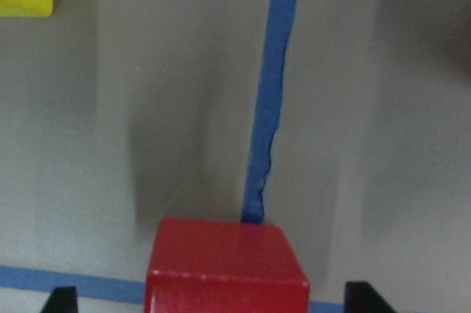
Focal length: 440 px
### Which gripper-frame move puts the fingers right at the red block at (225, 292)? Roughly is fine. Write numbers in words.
zero centimetres right; one centimetre up; three centimetres back

